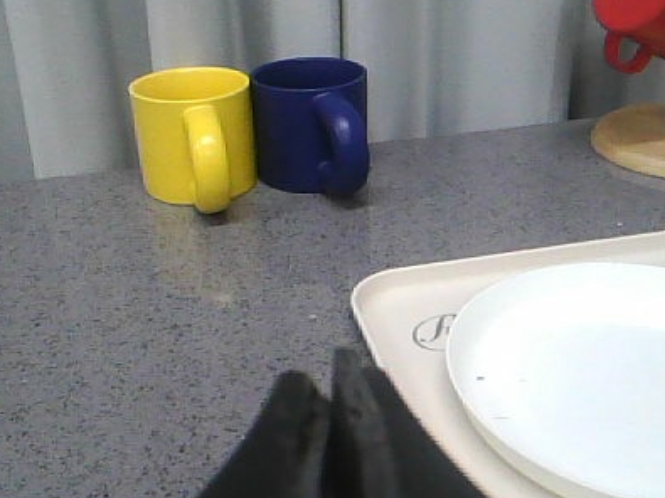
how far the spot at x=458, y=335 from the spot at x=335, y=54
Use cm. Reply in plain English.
32.6 centimeters or so.
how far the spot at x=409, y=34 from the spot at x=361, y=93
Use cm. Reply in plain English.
10.9 centimeters or so.
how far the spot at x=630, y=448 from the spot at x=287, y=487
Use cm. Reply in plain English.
31.2 centimeters or so.
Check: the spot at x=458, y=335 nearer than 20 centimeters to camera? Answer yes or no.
no
